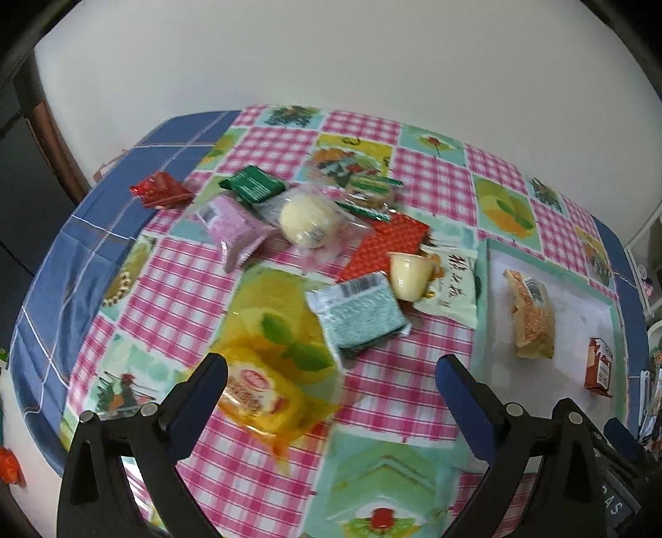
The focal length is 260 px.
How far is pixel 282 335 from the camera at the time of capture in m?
0.21

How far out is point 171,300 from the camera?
0.744 feet

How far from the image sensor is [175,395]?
0.07m

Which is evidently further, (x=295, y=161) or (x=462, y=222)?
(x=295, y=161)

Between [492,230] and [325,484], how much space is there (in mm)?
340

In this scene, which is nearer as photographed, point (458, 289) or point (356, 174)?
point (458, 289)

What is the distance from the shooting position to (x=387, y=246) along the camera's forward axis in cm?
25.1

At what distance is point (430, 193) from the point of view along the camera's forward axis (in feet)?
1.00

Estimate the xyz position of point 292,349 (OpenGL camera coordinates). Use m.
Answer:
(-0.031, -0.055, -0.209)

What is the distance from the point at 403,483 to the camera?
0.495ft

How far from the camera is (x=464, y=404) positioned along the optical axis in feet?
0.26

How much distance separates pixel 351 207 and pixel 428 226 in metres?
0.09

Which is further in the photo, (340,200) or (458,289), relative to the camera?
(340,200)

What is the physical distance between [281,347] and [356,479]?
128mm

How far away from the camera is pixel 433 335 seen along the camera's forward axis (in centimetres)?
21.8

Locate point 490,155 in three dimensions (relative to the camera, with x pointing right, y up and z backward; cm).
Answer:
(30.2, 24.2, -36.1)

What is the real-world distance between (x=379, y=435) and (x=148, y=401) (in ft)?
0.68

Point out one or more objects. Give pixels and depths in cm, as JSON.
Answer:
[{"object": "cream cup", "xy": [408, 275], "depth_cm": 20.9}, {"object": "round bun", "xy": [307, 221], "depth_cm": 22.3}, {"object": "teal packet", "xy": [357, 316], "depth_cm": 19.5}, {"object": "yellow packet", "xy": [259, 397], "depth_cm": 15.1}]
